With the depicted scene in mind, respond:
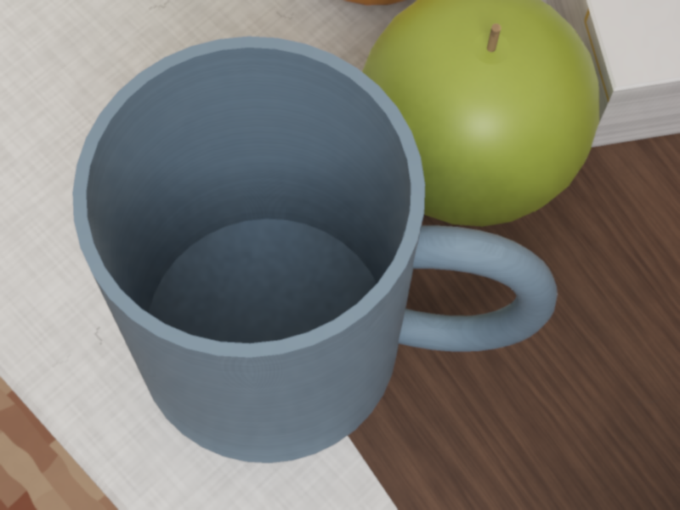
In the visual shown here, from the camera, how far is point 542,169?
1.110 ft

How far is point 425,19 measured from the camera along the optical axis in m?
0.341

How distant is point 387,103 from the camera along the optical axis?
281mm

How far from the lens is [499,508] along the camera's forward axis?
1.153 feet

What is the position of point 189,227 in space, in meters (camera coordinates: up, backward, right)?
(0.008, -0.363, -0.044)

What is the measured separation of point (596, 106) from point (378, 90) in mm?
90

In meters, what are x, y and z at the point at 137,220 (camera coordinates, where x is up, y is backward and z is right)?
(0.009, -0.326, -0.053)

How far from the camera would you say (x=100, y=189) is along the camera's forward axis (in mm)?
287

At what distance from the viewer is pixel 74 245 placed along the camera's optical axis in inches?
14.93

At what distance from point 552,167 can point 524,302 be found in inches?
2.13

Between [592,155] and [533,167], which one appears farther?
[592,155]

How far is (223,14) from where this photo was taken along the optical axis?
41.0cm

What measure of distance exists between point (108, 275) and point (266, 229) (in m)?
0.116

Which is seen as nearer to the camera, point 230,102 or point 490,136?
point 230,102

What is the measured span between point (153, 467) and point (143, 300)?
4.7cm

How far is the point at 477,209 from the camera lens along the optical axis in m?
0.346

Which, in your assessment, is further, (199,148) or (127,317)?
(199,148)
